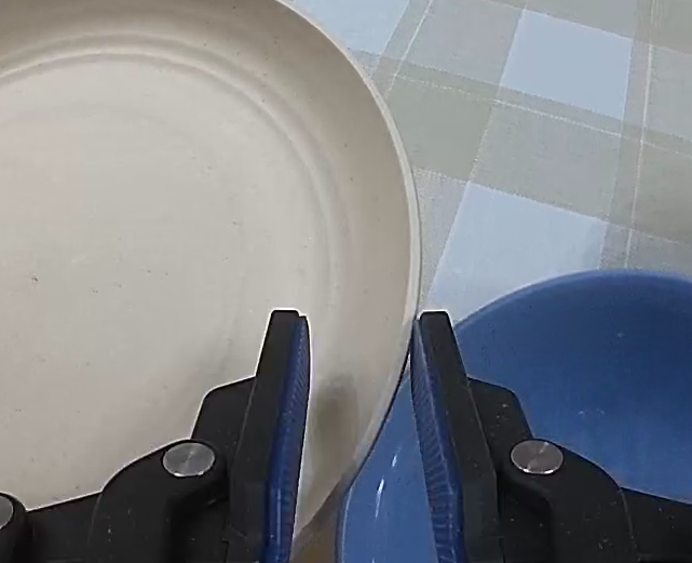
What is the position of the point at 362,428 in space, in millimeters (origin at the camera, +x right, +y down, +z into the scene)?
(3, 29, 130)

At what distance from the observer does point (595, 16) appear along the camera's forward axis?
0.414 metres

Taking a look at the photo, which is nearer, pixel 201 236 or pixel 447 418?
pixel 447 418

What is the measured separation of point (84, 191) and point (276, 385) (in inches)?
4.25

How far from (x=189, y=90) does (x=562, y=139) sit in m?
0.255

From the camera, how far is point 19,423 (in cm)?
15.9

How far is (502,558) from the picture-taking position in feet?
0.230

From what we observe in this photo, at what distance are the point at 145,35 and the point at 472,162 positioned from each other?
22.3 cm

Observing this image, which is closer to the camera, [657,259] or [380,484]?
[380,484]

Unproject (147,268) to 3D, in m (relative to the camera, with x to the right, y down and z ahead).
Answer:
(-0.053, -0.002, 0.172)

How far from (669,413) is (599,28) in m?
0.286

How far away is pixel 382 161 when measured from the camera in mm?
159

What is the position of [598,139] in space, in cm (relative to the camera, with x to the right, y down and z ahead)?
(15.0, -8.0, 36.6)

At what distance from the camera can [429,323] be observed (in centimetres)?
11.7

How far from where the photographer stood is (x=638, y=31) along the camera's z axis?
405mm

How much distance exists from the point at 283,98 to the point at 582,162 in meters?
0.239

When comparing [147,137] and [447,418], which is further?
[147,137]

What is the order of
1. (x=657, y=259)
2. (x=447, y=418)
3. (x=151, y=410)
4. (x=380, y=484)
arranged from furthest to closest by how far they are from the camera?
(x=657, y=259) > (x=380, y=484) > (x=151, y=410) > (x=447, y=418)

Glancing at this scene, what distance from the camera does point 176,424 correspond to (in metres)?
0.159

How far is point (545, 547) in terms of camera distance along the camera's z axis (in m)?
0.070

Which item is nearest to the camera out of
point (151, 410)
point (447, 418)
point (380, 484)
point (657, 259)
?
point (447, 418)

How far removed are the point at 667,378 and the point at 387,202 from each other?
15.3 centimetres

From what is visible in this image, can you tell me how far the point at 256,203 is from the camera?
0.570ft
